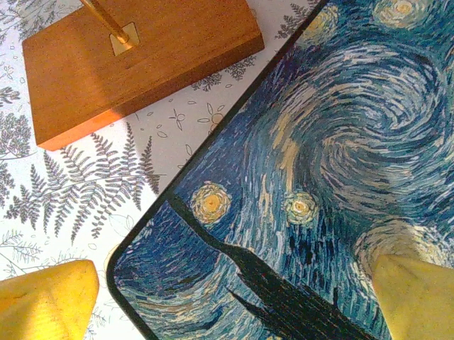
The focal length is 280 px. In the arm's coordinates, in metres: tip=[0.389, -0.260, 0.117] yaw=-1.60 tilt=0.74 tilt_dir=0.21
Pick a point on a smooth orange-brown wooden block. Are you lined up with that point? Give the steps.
Smooth orange-brown wooden block: pixel (84, 88)
Spot straight below the gripper: (242, 268)
Offset right in the picture: about -0.150 m
Offset up in the picture: about 0.142 m
Picture right, in the arm's axes = (cos(yaw), sin(yaw)) = (cos(-1.60), sin(-1.60)) = (-0.029, -1.000)
Picture up, in the arm's axes = (-sin(yaw), cos(yaw)) = (1.000, -0.029)
Move = offset right * picture right + offset up * picture up = -0.150 * (-0.029, -1.000) + 0.142 * (1.000, -0.029) = (0.146, 0.146) m
Target = tip + move = (0.389, -0.260) + (0.146, 0.146) = (0.535, -0.114) m
Distance to move = sqrt(0.146^2 + 0.146^2) = 0.206 m
Lined up (within 0.02 m)? 0.206 >= 0.02, so no
